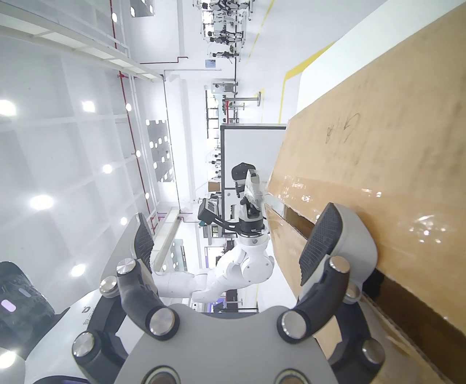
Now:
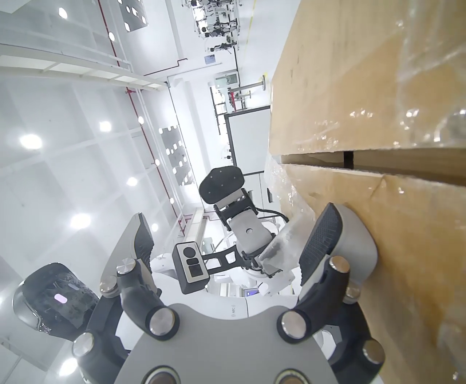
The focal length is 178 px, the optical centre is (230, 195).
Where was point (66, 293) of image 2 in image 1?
[16, 300]
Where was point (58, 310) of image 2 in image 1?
[4, 319]
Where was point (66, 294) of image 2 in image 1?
[15, 301]
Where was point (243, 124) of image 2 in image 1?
[238, 138]
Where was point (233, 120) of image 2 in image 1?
[229, 132]
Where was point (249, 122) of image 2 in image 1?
[244, 137]
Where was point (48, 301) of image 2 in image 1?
out of view
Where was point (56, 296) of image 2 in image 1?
[3, 302]
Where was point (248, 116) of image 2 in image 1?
[244, 132]
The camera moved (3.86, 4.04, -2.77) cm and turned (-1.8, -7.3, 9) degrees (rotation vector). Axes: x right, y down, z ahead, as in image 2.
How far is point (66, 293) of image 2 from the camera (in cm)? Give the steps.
In image 1: (16, 300)
Lens distortion: too large to triangulate
Depth ≈ 51.9 cm
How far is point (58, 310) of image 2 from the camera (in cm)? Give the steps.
In image 1: (4, 319)
Lens distortion: too large to triangulate
Depth ≈ 48.4 cm
